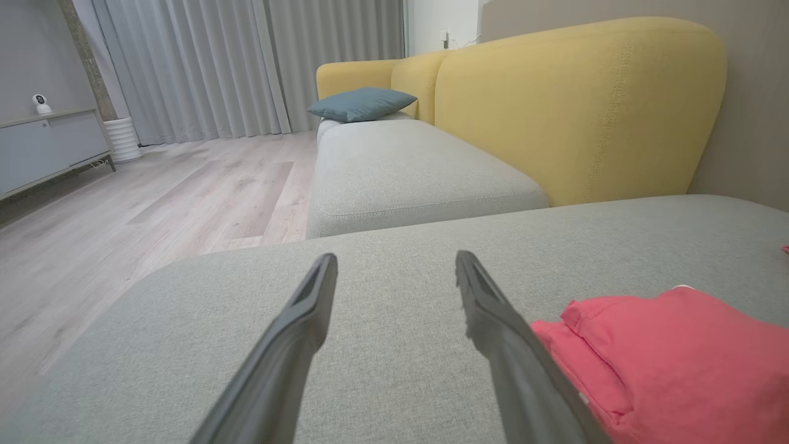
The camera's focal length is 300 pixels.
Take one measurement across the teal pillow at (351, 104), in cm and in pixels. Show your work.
Actual size ≈ 65.6 cm
Endpoints: (307, 109), (416, 99)
Apparent size = sqrt((416 - 307)^2 + (109 - 99)^2) = 109 px
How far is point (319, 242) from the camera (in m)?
0.451
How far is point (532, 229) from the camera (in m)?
0.429
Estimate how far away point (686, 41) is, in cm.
53.2
